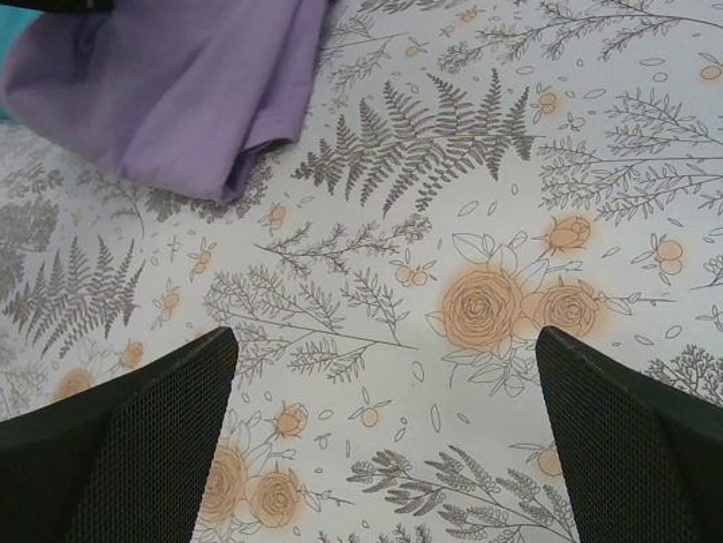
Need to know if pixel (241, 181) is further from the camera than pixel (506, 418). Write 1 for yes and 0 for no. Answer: 1
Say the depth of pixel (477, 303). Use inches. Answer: 10.2 inches.
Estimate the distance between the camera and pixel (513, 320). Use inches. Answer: 9.8 inches.
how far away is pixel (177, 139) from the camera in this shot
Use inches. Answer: 15.6 inches.
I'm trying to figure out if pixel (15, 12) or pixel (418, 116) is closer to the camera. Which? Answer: Pixel (418, 116).
